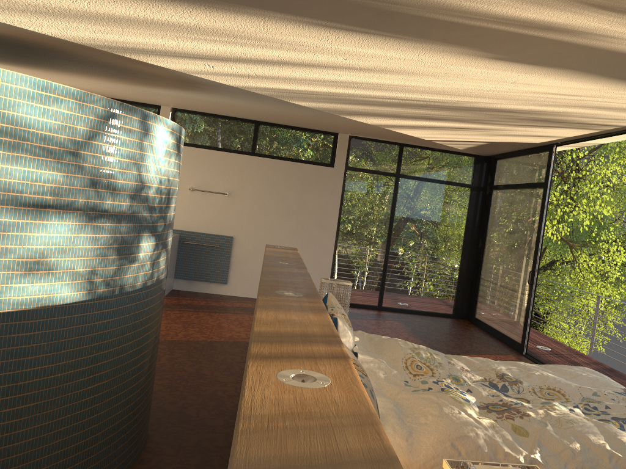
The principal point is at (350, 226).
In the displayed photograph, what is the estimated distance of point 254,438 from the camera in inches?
39.7

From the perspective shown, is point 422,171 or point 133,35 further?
point 422,171

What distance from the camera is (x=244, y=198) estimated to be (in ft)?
24.7

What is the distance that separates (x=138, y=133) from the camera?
231cm

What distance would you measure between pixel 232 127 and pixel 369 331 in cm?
340

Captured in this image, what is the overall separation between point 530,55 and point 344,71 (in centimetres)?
79

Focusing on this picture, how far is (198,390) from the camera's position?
3843mm

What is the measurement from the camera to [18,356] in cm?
194

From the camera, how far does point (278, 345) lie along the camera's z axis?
5.50 ft

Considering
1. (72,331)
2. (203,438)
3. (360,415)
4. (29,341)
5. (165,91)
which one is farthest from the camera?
(165,91)

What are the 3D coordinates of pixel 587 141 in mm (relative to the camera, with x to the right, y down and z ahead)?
(2725, -974, 6227)

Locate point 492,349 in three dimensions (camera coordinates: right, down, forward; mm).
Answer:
(1678, 1463, 6409)

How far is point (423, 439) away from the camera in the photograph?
2016mm

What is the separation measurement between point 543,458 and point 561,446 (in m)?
0.14

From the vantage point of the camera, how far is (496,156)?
784 centimetres

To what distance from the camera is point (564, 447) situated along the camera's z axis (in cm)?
214

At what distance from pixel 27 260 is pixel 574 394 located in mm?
2703

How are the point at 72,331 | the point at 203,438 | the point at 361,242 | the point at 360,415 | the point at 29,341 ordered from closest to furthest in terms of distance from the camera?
1. the point at 360,415
2. the point at 29,341
3. the point at 72,331
4. the point at 203,438
5. the point at 361,242

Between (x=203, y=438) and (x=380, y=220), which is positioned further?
(x=380, y=220)

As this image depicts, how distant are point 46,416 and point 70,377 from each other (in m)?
0.16

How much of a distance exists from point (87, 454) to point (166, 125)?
1.48 meters

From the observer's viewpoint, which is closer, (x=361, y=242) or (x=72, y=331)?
(x=72, y=331)

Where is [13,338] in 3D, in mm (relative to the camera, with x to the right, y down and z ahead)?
(-1198, 396, 1917)
